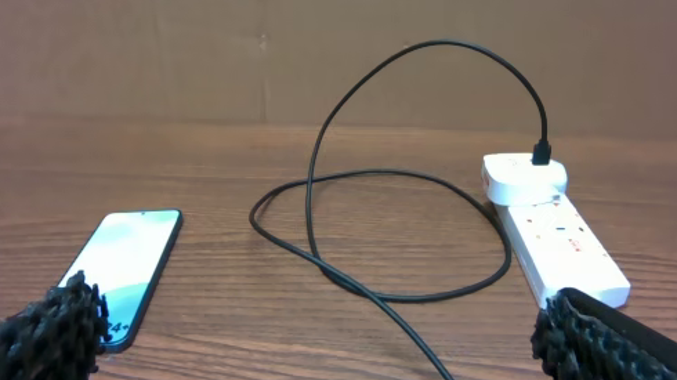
<question>How far sideways must you move the gripper to be aligned with the phone (inches)? Answer in JSON. Use signs: + is right.</question>
<answer>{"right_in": -7}</answer>
<question>how much further does the gripper need to advance to be level with the phone
Answer in inches. Answer in JSON.</question>
<answer>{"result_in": 9}</answer>
